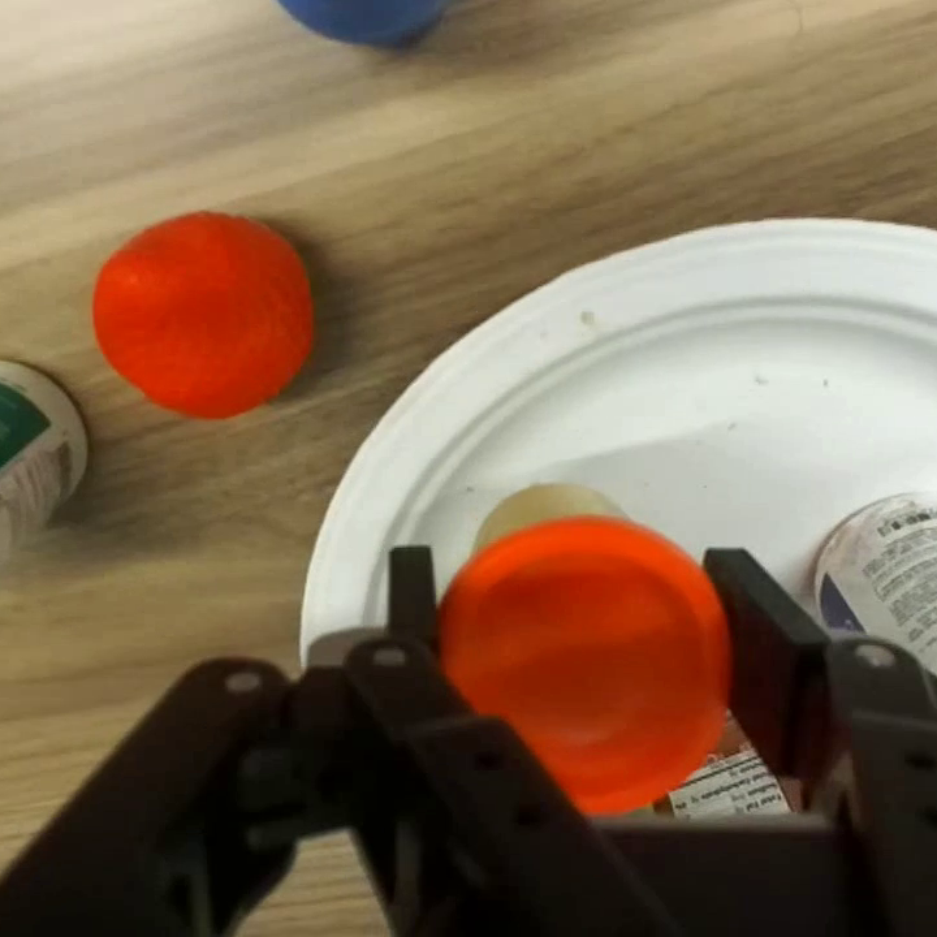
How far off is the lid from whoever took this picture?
15.8 centimeters.

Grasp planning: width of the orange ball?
4.3 centimeters.

